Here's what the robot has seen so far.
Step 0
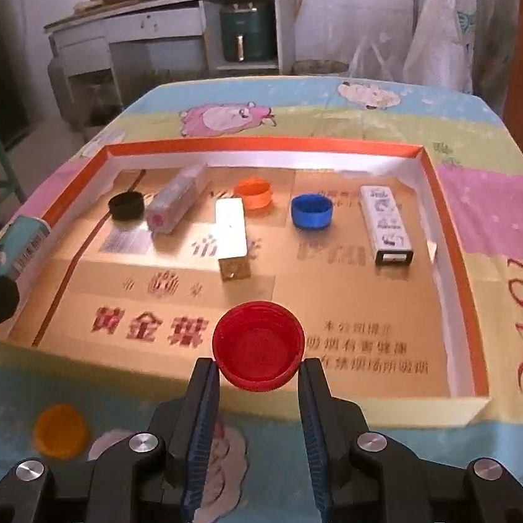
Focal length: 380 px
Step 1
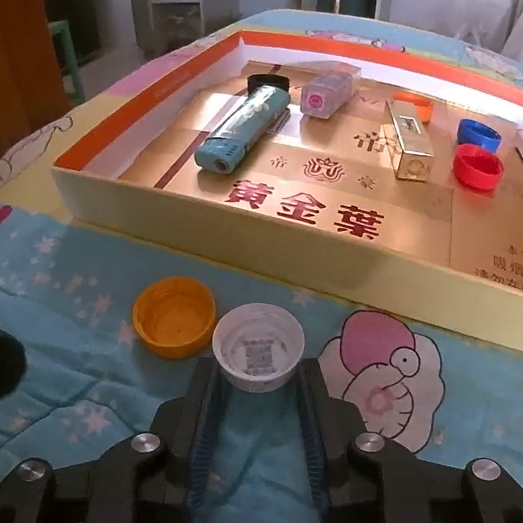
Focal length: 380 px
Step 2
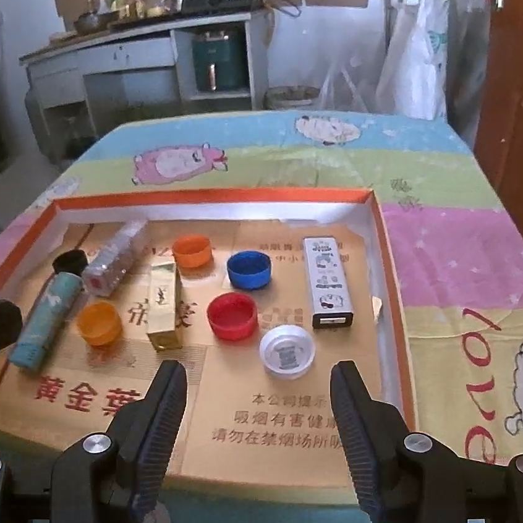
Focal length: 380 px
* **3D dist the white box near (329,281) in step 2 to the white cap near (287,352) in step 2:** 2 inches
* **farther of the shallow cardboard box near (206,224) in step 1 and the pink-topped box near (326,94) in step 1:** the pink-topped box
